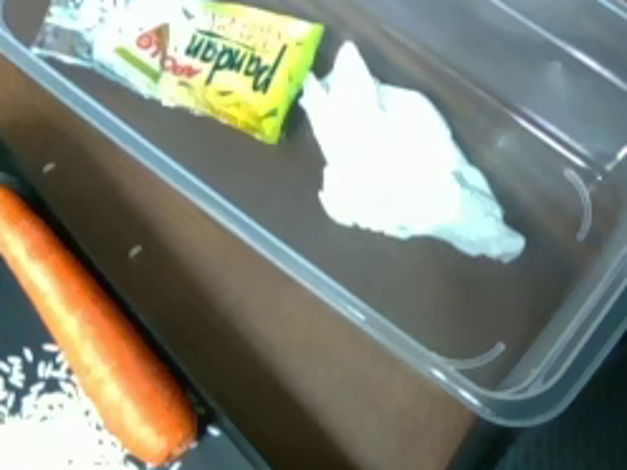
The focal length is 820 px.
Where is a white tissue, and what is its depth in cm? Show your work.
Position in the image: (405, 188)
Endpoints: (334, 219), (451, 135)
Apparent size = sqrt((451 - 334)^2 + (219 - 135)^2) = 144 px
Real size: about 5.7 cm
Distance from the camera = focal length * real size / apparent size = 820 * 5.7 / 144 = 32.5 cm
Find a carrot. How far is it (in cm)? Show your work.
Position in the image: (147, 413)
Endpoints: (57, 338), (110, 300)
Apparent size = sqrt((110 - 57)^2 + (338 - 300)^2) = 65 px
Real size: about 2.6 cm
Distance from the camera = focal length * real size / apparent size = 820 * 2.6 / 65 = 32.8 cm
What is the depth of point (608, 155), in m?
0.340
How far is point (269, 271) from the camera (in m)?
0.345
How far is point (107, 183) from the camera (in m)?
0.359
